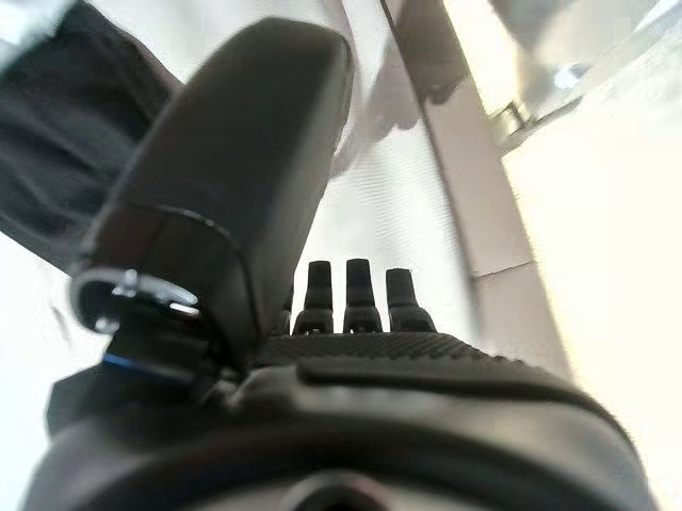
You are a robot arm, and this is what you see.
Is the spot at pixel (23, 153) less than 60 cm out from the lens? Answer in JSON.
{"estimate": true}
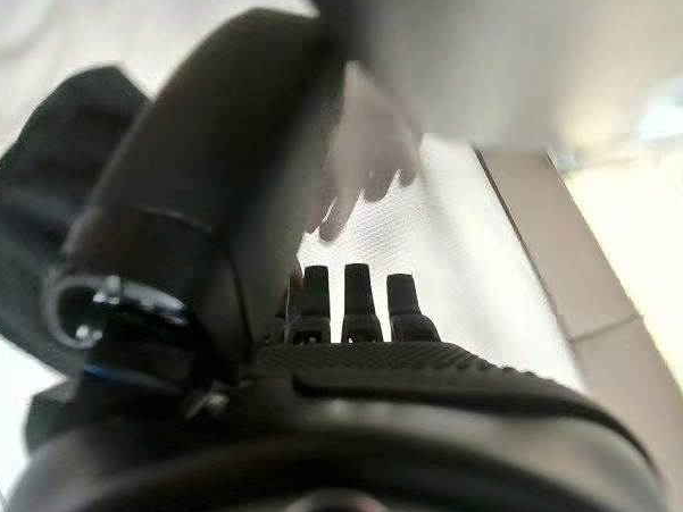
Is the spot at pixel (235, 189) less than 7 cm out from the lens? Answer in JSON.
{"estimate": true}
